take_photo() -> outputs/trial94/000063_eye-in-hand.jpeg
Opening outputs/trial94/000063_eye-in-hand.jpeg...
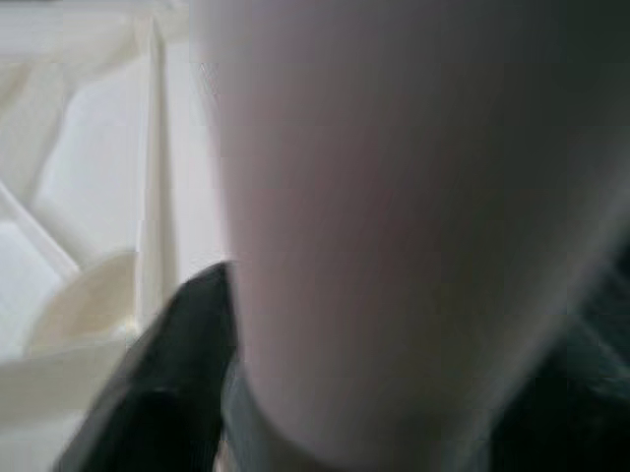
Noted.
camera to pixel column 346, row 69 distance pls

4.6 cm

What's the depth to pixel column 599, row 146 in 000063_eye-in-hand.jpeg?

4.9 cm

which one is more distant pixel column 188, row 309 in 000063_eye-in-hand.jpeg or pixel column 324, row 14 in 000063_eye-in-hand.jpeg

pixel column 188, row 309 in 000063_eye-in-hand.jpeg

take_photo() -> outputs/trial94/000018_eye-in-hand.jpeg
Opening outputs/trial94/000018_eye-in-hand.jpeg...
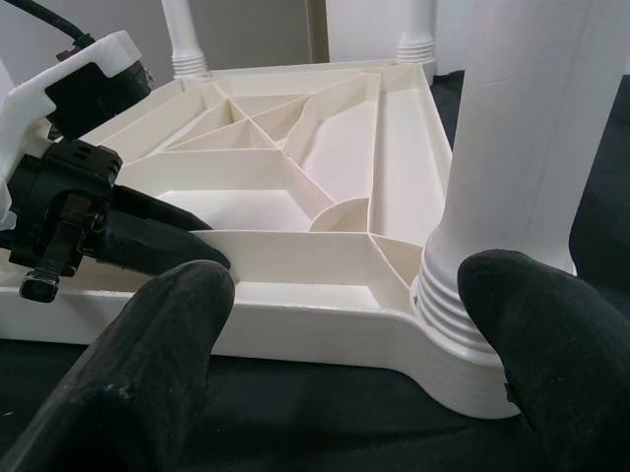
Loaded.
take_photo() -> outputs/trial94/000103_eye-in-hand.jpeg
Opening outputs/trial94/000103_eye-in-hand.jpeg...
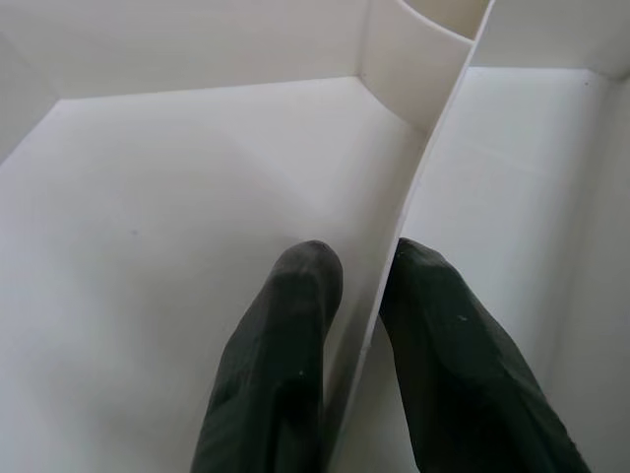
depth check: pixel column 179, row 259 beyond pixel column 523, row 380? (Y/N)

Y

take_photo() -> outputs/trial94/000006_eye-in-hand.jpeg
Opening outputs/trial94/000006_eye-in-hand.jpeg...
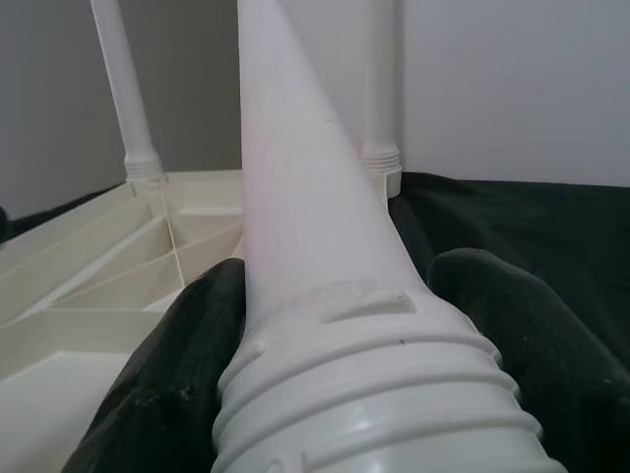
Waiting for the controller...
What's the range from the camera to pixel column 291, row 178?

9.0 cm

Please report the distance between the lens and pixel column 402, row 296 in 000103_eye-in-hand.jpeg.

7.5 cm

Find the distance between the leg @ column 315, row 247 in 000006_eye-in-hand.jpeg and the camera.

7.4 cm

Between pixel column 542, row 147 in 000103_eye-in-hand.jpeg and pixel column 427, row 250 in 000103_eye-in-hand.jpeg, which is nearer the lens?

pixel column 427, row 250 in 000103_eye-in-hand.jpeg

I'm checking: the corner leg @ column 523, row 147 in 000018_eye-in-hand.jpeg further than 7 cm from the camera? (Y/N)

Y

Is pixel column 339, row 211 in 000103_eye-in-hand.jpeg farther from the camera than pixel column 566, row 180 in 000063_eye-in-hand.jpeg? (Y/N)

Y

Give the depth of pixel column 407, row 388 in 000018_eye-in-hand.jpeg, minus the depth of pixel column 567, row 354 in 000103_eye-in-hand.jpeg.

5.3 cm

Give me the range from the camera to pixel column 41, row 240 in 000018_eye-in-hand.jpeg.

16.0 cm

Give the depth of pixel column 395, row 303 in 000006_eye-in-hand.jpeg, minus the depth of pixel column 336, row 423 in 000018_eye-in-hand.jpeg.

-9.0 cm

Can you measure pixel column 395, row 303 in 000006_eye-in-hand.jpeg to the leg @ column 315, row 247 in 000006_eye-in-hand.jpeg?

1.9 cm

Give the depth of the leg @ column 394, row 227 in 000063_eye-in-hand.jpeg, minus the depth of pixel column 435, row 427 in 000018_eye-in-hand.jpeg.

-9.8 cm

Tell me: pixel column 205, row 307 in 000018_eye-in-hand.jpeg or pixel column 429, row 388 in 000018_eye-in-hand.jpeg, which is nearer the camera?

pixel column 205, row 307 in 000018_eye-in-hand.jpeg

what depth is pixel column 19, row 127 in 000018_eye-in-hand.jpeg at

15.0 cm

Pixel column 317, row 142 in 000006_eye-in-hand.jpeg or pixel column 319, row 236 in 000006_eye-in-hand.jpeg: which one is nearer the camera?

pixel column 319, row 236 in 000006_eye-in-hand.jpeg

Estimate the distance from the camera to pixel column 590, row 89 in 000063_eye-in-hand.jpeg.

4.4 cm

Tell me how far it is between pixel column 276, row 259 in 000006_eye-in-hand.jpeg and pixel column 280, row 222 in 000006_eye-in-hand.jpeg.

0.9 cm

